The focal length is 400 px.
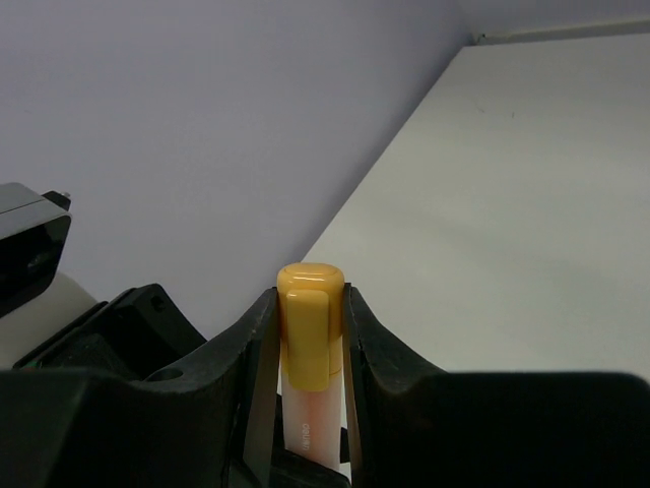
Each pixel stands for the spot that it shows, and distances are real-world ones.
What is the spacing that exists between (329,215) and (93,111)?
36.3cm

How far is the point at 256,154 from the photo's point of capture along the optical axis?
1.879 ft

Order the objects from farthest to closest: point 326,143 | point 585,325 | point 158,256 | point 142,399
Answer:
point 326,143
point 158,256
point 585,325
point 142,399

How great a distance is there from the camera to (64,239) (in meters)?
0.15

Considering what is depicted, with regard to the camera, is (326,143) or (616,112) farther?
(326,143)

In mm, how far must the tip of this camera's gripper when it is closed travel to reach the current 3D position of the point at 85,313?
100

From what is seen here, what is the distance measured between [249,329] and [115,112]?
464 millimetres

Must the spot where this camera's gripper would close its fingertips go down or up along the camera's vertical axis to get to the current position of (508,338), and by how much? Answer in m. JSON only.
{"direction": "down", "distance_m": 0.068}

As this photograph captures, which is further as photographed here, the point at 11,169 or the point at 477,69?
the point at 477,69

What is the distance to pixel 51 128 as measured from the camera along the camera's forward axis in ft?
1.45

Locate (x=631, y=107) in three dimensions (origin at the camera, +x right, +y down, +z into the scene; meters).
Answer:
(0.329, -0.151, 0.430)

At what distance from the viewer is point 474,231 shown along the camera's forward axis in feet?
1.54

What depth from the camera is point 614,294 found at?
1.133ft

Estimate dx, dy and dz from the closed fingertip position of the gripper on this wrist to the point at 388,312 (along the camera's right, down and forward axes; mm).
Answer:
(80, 60, 338)

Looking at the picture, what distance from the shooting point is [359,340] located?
9.6 centimetres

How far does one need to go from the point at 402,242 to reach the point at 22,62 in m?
0.47

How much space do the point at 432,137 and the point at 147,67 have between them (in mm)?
399

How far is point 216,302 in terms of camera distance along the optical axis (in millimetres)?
621

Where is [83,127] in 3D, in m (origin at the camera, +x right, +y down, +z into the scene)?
(-0.279, -0.137, 0.456)

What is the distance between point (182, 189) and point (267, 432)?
484 millimetres

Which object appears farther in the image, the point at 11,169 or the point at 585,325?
the point at 11,169

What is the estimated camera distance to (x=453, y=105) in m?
0.62

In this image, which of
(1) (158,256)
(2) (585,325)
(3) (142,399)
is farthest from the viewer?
(1) (158,256)

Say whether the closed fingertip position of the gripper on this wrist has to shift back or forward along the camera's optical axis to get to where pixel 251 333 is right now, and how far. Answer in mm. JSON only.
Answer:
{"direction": "back", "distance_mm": 48}

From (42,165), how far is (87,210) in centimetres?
6.9

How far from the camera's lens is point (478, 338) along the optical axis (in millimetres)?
400

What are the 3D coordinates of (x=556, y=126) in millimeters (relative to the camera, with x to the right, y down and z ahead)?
(275, -145, 478)
